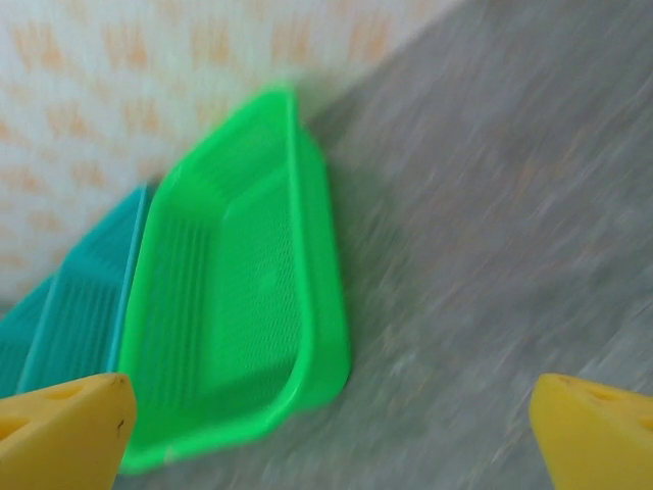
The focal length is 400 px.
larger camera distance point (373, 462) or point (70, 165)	point (70, 165)
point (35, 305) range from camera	74.7cm
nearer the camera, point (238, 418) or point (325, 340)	point (325, 340)
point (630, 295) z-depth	24.5cm
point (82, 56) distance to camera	45.5cm
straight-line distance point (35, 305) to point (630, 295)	90.3cm
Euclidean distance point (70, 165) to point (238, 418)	43.4cm
